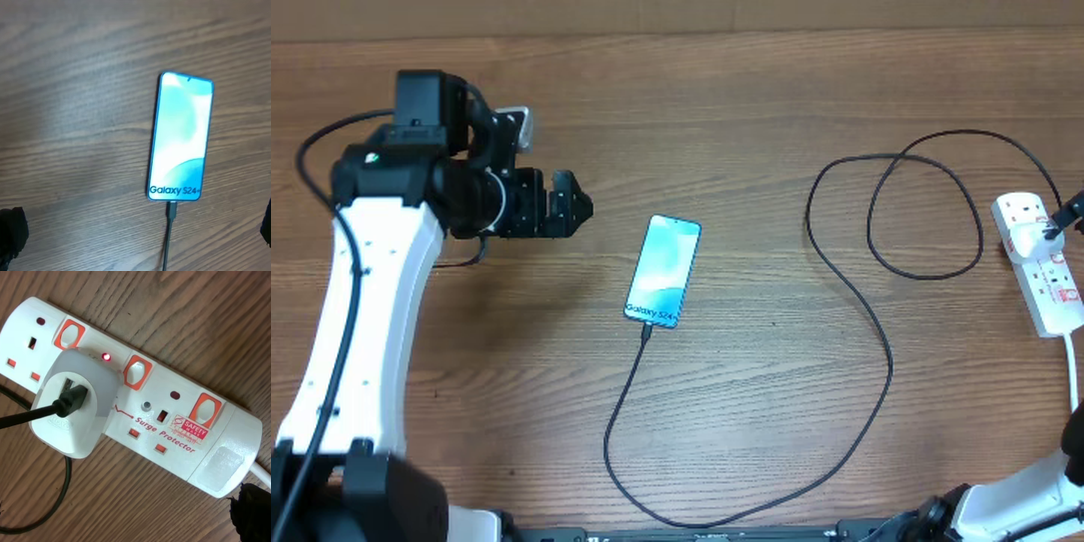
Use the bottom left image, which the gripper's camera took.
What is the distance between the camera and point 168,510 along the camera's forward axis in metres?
0.223

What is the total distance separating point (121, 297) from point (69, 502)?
0.638 feet

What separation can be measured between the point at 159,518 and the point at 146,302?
0.615 ft

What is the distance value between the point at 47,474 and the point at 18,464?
33 millimetres

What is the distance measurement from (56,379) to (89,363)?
2.3cm

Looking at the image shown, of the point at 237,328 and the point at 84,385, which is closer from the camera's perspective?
the point at 84,385

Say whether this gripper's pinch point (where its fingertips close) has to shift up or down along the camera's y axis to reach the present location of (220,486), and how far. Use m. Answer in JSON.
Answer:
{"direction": "down", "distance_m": 0.024}

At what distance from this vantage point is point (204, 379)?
0.188 m

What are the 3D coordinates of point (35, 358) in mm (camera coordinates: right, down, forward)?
(-75, -36, 178)

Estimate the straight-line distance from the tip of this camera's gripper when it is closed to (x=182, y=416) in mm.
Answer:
89

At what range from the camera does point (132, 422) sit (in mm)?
178

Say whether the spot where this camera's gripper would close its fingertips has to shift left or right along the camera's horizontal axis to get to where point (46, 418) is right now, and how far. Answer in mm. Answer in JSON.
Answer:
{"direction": "left", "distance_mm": 51}

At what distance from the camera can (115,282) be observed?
180 millimetres

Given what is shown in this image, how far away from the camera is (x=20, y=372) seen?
183 mm

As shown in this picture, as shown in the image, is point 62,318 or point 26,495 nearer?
point 62,318

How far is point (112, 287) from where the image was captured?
0.181 meters

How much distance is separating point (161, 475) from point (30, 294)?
0.188 m

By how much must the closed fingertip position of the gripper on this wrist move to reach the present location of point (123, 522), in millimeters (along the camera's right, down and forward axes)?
(-6, 78, 140)

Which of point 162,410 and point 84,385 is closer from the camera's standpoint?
point 84,385

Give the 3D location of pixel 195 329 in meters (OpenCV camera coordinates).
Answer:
(0.043, -0.056, 0.180)

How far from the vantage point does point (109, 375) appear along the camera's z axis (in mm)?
147

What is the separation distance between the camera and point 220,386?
0.615 feet

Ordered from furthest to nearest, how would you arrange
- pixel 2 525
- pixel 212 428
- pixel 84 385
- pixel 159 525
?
pixel 2 525
pixel 159 525
pixel 212 428
pixel 84 385

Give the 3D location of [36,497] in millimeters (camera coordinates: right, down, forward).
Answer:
(-102, 94, 245)

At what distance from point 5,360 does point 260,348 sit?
0.188 meters

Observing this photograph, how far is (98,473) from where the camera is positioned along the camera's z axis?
225mm

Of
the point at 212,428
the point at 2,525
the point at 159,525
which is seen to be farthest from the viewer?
the point at 2,525
